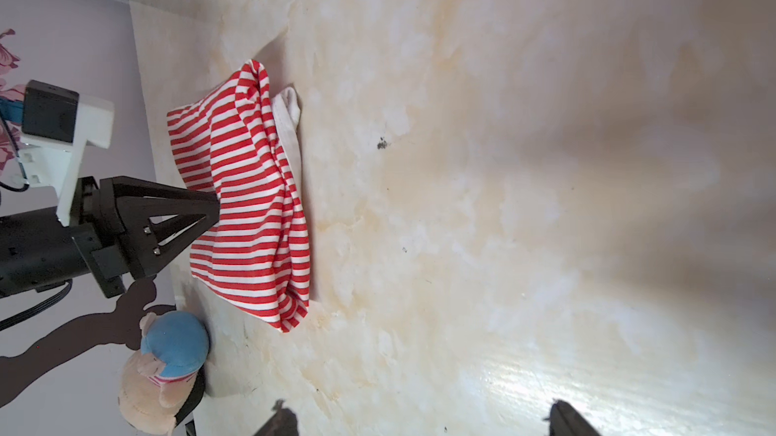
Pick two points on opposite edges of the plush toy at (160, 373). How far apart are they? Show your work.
Actual size: about 16.0 cm
Endpoints: (141, 429), (183, 311)
Size in the image = sqrt((183 - 141)^2 + (429 - 311)^2) = 125 px
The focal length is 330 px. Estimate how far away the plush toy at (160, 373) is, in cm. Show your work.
Distance from the camera = focal length * actual size / size in the image = 330 * 16.0 / 125 = 42.2 cm
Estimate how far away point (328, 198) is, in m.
0.242
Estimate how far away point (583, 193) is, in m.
0.130
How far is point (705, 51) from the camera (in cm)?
10.2
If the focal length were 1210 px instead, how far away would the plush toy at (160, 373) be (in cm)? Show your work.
Distance from the camera = focal length * actual size / size in the image = 1210 * 16.0 / 125 = 154.9 cm
